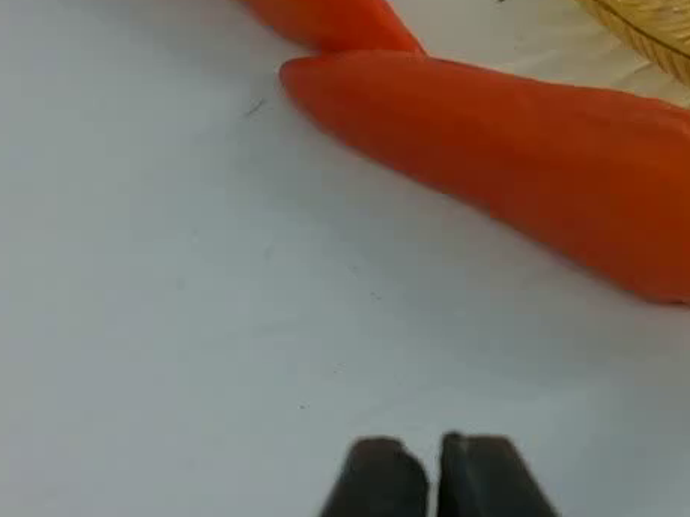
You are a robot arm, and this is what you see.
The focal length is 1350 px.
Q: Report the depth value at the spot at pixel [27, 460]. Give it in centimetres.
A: 28.5 cm
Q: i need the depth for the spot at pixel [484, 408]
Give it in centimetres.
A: 28.4 cm
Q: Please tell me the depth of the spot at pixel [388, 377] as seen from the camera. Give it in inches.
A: 11.5 in
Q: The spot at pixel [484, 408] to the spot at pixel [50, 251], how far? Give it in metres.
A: 0.114 m
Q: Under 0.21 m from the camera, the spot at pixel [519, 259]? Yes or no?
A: no
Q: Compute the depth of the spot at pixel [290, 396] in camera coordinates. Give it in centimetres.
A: 29.1 cm
